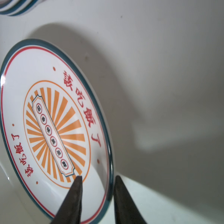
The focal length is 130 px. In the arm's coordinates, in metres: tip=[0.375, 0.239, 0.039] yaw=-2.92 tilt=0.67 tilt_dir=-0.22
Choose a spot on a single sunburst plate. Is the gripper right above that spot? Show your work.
Single sunburst plate: pixel (55, 126)
Spot straight below the gripper: (101, 176)
Offset right in the image ≈ -0.059 m
Offset up in the image ≈ 0.027 m
Image right, in the arm's axes = (cos(yaw), sin(yaw)) = (cos(-2.92), sin(-2.92)) = (-0.976, -0.220)
Image up, in the arm's axes = (-sin(yaw), cos(yaw)) = (0.220, -0.976)
Move = offset right * image right + offset up * image up = -0.059 * (-0.976, -0.220) + 0.027 * (0.220, -0.976) = (0.064, -0.013) m
Goal = tip + move = (0.375, 0.239) + (0.064, -0.013) = (0.439, 0.226) m
Length of the move = sqrt(0.064^2 + (-0.013)^2) = 0.065 m
Lined up (within 0.02 m)? 0.065 >= 0.02, so no
